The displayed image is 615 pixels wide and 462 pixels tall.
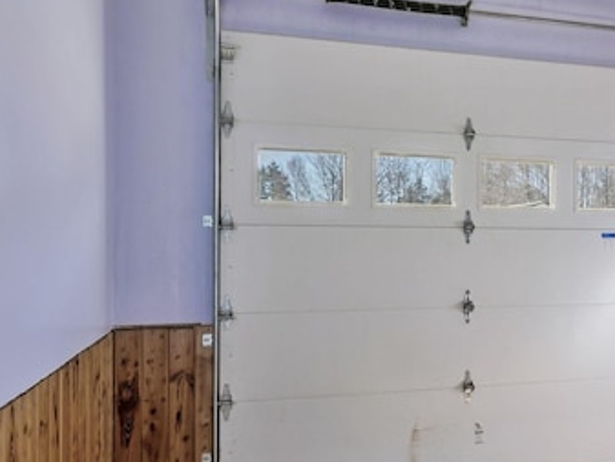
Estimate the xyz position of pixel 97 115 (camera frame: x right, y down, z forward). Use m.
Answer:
(-0.93, -0.51, 2.62)

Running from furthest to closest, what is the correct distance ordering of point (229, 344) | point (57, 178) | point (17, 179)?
point (229, 344) > point (57, 178) > point (17, 179)

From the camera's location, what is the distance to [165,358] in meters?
2.98

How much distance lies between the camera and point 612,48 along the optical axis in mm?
3393

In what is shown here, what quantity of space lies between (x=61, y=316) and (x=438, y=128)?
86.1 inches

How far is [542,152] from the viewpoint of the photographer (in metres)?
3.24

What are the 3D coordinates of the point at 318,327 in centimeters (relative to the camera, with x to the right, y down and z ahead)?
(7, 54, 304)

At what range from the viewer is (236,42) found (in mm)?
3037

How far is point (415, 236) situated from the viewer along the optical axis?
10.2ft

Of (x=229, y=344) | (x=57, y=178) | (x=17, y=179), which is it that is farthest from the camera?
(x=229, y=344)

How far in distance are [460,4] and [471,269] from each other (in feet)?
5.21

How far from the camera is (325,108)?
3076 millimetres

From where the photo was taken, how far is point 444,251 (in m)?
3.14

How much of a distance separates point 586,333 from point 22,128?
3.13m

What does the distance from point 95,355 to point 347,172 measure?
156cm

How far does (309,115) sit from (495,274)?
143 centimetres

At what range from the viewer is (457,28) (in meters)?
3.25

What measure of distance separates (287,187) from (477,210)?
113 cm

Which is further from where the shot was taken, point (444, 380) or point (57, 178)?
point (444, 380)

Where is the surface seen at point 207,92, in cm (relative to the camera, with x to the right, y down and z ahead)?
(-53, -75, 309)

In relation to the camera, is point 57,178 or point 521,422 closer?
point 57,178

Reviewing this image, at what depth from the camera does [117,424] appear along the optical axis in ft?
9.59

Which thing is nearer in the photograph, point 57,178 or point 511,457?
point 57,178
